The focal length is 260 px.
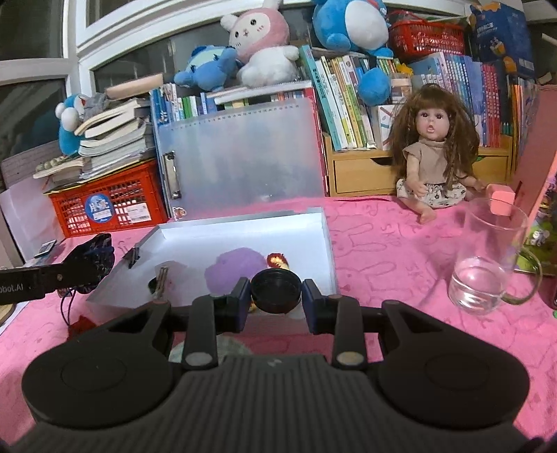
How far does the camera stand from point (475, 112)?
45.9cm

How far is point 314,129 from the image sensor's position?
478mm

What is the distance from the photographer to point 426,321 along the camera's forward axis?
6.9cm

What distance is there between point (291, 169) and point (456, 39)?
568mm

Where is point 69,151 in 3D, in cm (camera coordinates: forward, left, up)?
(51.8, 55.9, 19.1)

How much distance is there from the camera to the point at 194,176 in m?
0.51

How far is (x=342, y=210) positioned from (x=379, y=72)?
30.2 centimetres

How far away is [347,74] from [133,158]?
49.6 centimetres

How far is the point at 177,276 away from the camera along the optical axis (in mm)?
339

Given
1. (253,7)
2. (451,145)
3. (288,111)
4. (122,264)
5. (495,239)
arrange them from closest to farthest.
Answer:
1. (495,239)
2. (122,264)
3. (451,145)
4. (288,111)
5. (253,7)

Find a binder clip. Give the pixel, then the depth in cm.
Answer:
(134, 256), 36.5 cm

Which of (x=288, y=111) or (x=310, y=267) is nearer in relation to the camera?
(x=310, y=267)

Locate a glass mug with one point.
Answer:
[487,258]

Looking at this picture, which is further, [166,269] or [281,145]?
[281,145]

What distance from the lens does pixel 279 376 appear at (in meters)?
0.05

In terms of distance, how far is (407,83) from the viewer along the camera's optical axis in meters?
0.44

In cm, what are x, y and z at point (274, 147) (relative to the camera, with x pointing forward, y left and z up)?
(49.6, 0.3, 14.6)

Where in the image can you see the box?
(327, 244)

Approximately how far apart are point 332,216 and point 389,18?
0.54 metres

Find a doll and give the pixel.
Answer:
[432,153]

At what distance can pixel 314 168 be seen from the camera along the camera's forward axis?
1.639 ft
